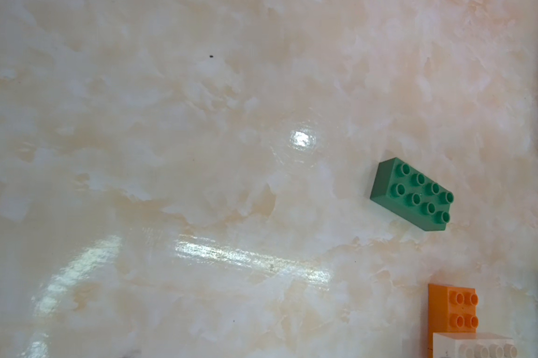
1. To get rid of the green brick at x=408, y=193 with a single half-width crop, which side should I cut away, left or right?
right
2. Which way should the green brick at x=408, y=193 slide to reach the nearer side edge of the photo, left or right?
right
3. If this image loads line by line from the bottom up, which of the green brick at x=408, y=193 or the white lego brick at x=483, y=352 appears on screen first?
the white lego brick
